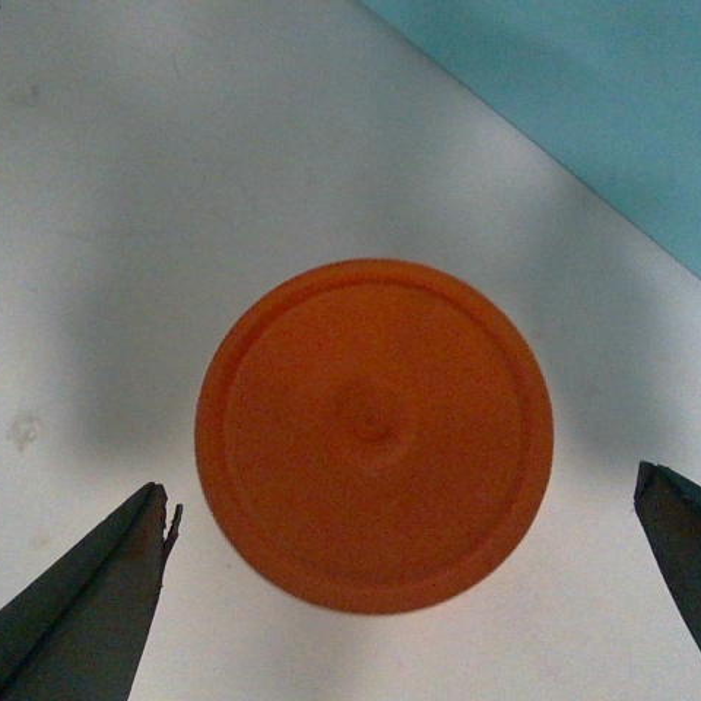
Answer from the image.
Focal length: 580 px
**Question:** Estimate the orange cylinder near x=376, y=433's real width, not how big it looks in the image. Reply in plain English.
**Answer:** Edge to edge, the orange cylinder near x=376, y=433 spans 45 millimeters.

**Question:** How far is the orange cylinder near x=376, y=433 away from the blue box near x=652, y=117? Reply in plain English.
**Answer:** The orange cylinder near x=376, y=433 and the blue box near x=652, y=117 sit about 106 millimeters from each other.

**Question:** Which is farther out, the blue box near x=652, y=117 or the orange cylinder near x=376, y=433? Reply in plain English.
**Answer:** Of the blue box near x=652, y=117 and the orange cylinder near x=376, y=433, the one sitting further away is the blue box.

